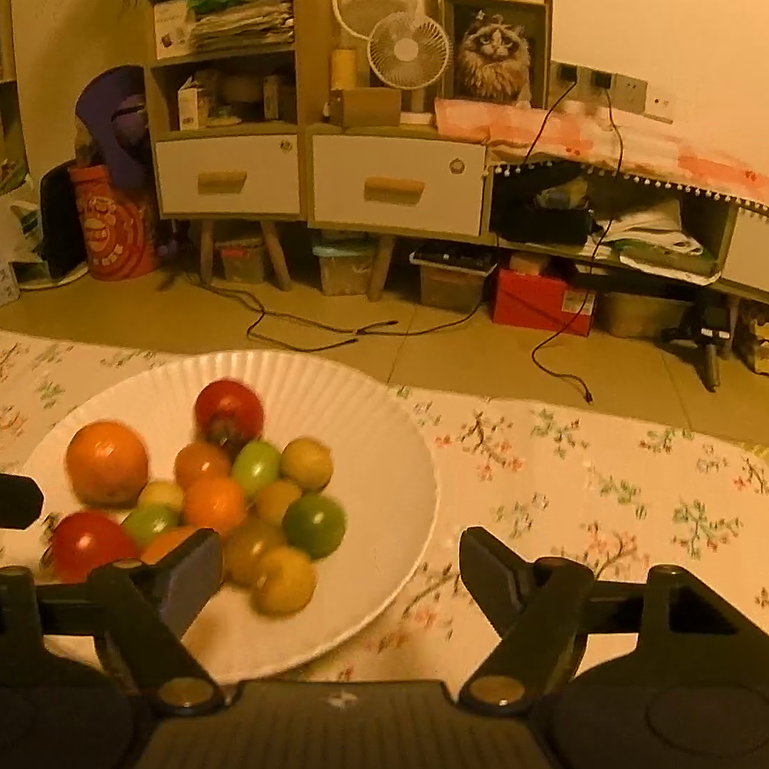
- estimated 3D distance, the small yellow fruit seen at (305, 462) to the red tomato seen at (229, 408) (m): 0.051
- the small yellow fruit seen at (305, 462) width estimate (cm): 2.8
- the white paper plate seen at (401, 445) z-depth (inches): 10.2
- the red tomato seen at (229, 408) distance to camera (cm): 27.0
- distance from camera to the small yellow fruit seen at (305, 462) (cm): 25.5
